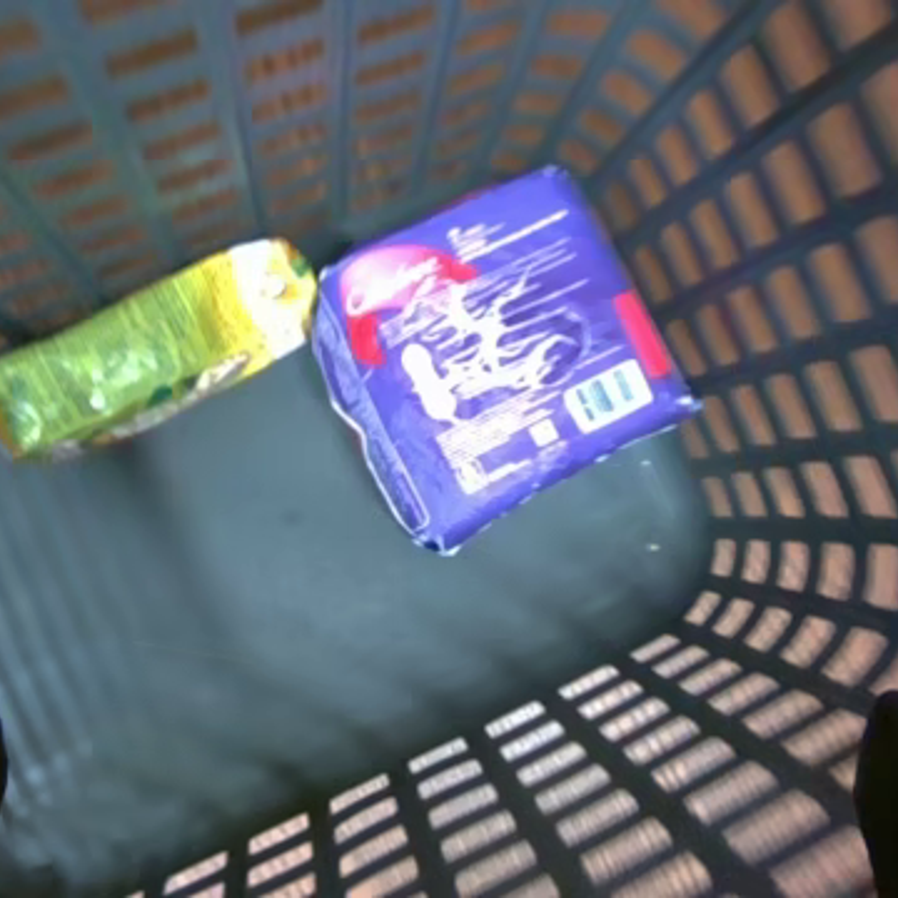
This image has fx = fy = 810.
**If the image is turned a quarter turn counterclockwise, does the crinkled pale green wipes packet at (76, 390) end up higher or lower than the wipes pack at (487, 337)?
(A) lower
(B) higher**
(A)

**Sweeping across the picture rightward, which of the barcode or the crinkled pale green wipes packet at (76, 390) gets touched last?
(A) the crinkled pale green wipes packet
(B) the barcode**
(B)

